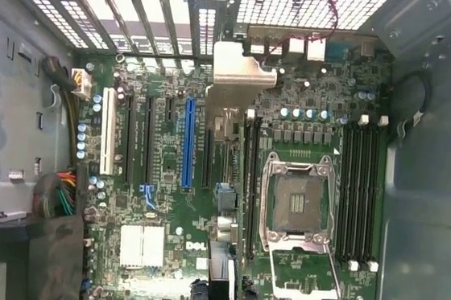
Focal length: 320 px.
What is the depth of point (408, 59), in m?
0.284
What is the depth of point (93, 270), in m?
0.331
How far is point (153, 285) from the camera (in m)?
0.332
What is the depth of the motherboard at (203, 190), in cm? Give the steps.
Real size ≈ 30.2 cm
Edges: (88, 190), (380, 190)
Apparent size = 380 − 88 = 292 px
Distance from the camera = focal length × real size ÷ apparent size = 320 × 30.2 ÷ 292 = 33.1 cm
